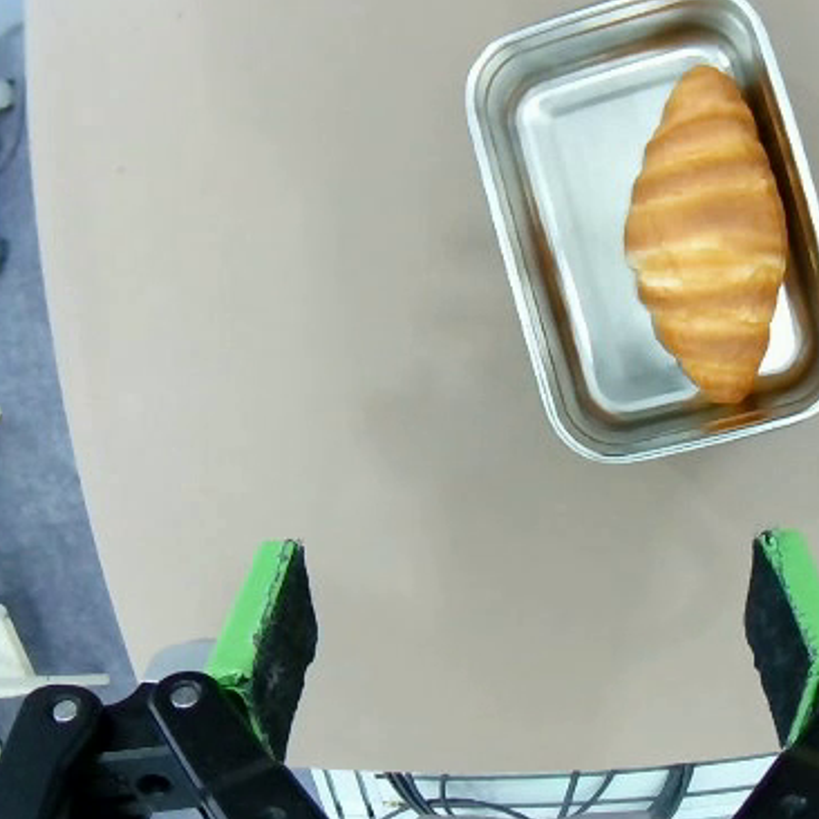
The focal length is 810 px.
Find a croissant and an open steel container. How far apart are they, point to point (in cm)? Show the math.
Croissant: pixel (705, 224), depth ≈ 32.3 cm
Open steel container: pixel (526, 265), depth ≈ 34.5 cm
Gap across the image ≈ 7.4 cm
Depth gap = 34.5 − 32.3 = 2.2 cm
Distance = √(gap across the image² + depth gap²) = √(7.4² + 2.2²) = 7.7 cm
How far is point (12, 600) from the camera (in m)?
1.588
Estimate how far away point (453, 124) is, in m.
0.390
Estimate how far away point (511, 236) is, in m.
0.334
